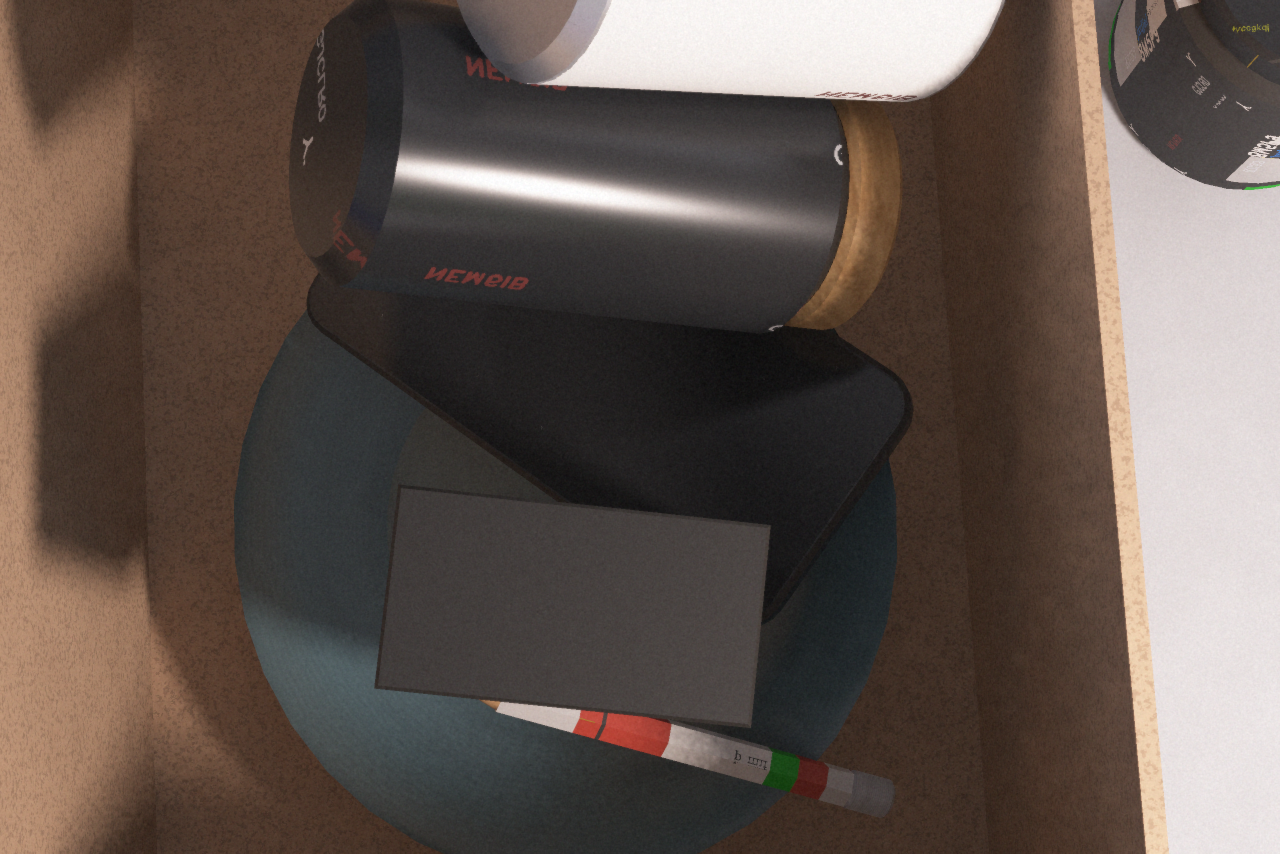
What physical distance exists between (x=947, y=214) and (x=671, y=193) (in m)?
0.193

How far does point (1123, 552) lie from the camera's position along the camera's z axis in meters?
0.466

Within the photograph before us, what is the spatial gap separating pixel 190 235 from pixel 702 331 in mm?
196

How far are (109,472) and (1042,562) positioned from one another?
26.7cm

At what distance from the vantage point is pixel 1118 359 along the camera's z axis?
0.471 m

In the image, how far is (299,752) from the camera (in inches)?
26.59

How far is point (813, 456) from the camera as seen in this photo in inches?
22.49

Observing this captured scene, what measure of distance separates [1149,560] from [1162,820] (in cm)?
23.6

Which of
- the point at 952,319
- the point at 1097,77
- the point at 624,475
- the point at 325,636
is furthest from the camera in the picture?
the point at 952,319

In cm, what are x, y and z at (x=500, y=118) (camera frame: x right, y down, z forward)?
(-3.1, -6.8, 48.8)

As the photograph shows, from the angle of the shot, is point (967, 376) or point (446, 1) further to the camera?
point (446, 1)

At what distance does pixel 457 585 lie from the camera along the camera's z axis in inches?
19.04

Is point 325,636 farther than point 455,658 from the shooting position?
Yes

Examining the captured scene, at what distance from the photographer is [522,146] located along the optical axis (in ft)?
1.609

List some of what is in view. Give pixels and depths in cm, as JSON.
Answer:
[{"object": "pencil", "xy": [719, 755], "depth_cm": 57.8}, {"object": "jar", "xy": [581, 185], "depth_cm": 49.8}]

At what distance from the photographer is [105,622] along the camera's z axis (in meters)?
0.623

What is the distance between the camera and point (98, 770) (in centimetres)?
60.6

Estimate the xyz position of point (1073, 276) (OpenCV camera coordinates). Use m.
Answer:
(0.097, -0.034, 0.497)
